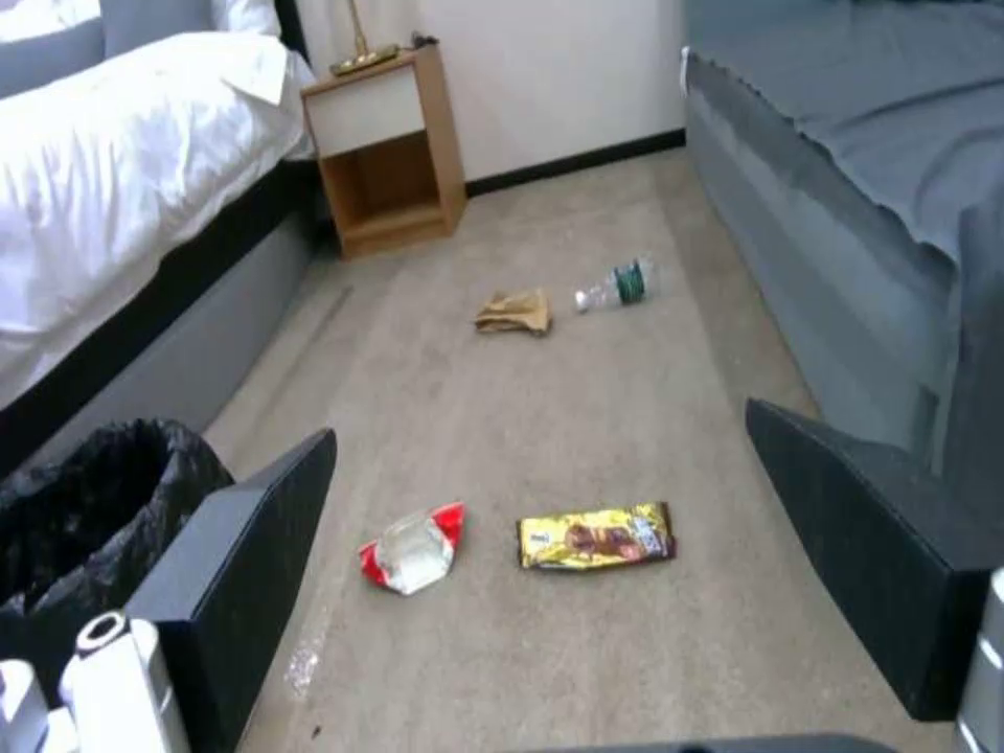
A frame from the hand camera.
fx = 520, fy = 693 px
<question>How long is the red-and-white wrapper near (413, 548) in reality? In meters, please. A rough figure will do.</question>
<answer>About 0.14 meters.</answer>
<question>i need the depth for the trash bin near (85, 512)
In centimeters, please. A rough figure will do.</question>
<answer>62 centimeters.</answer>
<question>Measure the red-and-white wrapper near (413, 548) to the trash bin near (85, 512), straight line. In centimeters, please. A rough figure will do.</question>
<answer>About 40 centimeters, straight-line.</answer>
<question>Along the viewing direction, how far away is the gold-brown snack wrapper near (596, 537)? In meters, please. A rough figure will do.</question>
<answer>I'd say 0.68 meters.</answer>
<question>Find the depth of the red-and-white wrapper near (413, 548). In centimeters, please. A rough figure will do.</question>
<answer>Around 71 centimeters.</answer>
